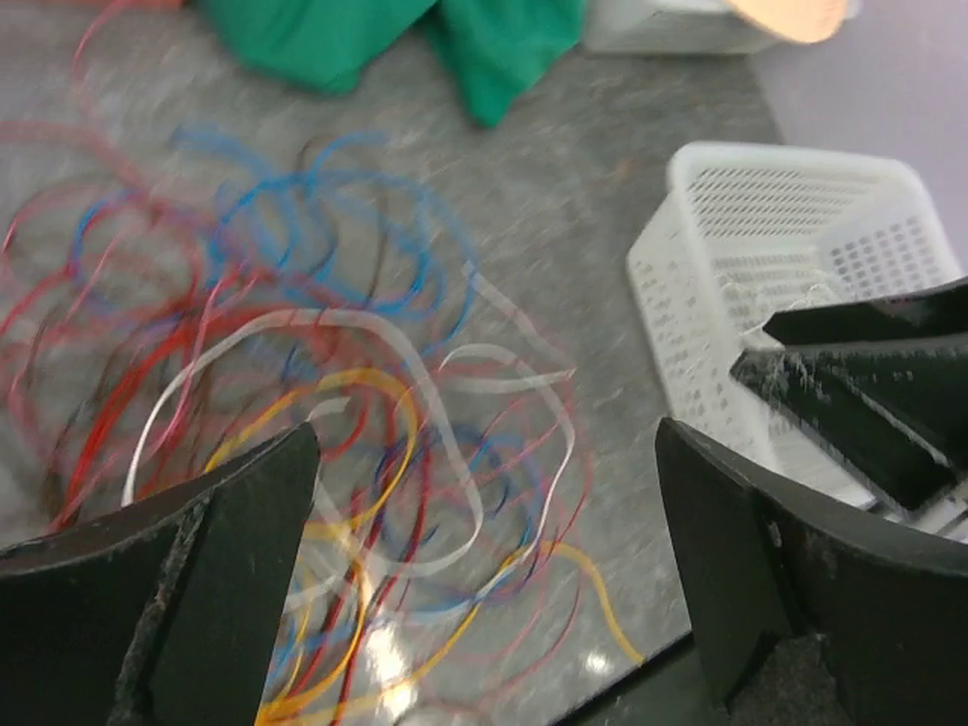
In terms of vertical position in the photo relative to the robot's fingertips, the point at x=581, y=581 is further down.
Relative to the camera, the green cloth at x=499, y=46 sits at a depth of 41.6 centimeters.
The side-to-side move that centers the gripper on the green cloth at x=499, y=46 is 0.7 centimeters right.
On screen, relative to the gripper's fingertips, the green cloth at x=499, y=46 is higher.
